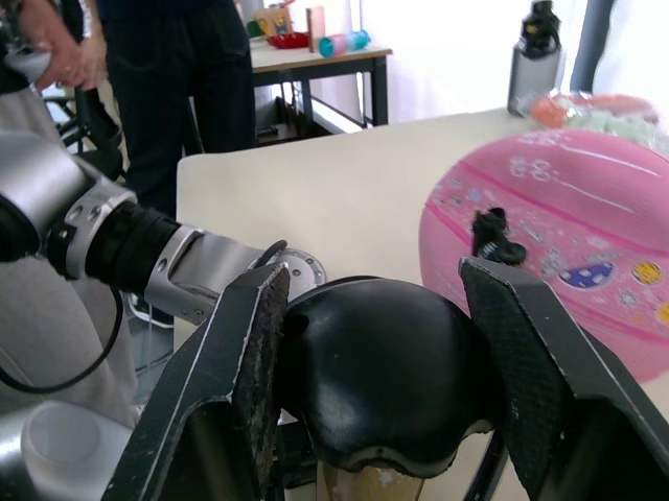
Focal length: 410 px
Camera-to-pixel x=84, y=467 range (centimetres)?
It's about 34.7 cm away.

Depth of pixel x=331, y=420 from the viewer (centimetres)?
6.9 cm, roughly.

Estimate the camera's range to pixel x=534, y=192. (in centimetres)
Pixel x=534, y=192 sits about 26.4 cm away.

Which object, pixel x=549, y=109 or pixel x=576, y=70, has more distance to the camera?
It's pixel x=576, y=70.

